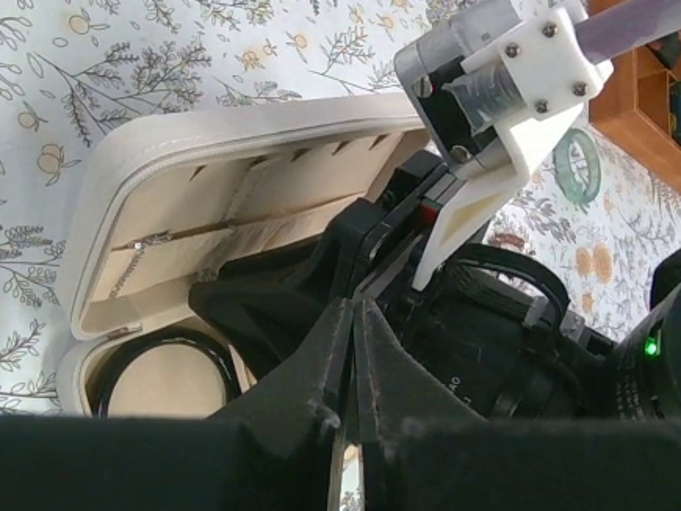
Please report how much more distance separates the camera from point column 196, row 85 than from point column 251, row 218.
0.053 m
Please report how much more distance separates the camera from point column 392, row 8 than from point column 265, row 76.
0.081 m
what's the real distance point column 265, row 76 to point column 13, row 408
0.215 m
In this picture, how far from the camera is point column 13, row 408?
0.252 m
Depth reading at point column 2, row 11?
0.264 m
I need to know: is point column 166, row 297 over 0.2 m from the camera? Return a boolean.
true
How much is the distance from point column 196, row 85 to point column 251, row 218?
0.098 m
